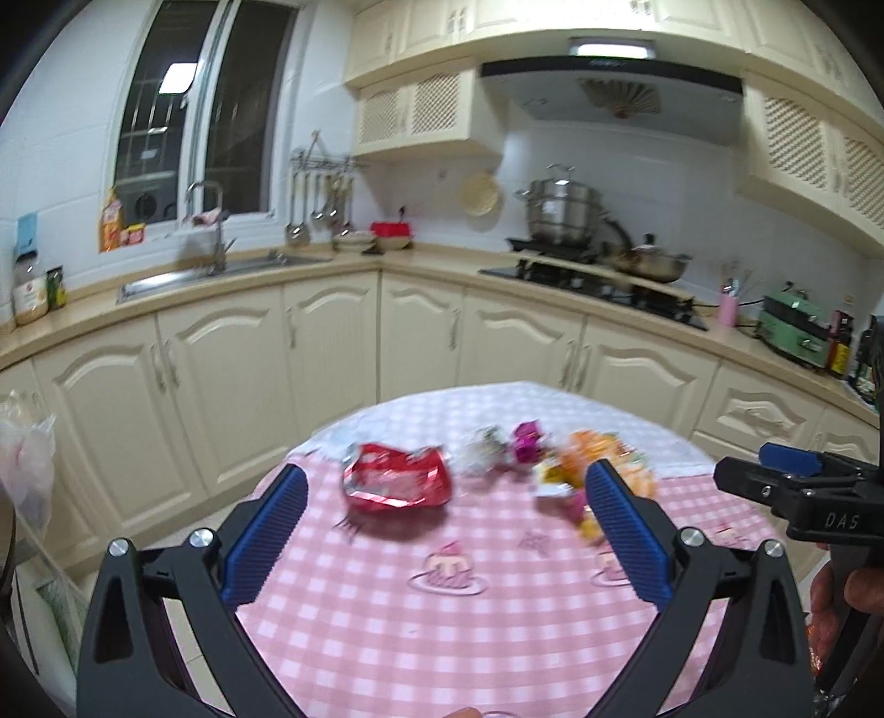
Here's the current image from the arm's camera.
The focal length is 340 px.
How big is the crushed red can along its longest side? 90 mm.
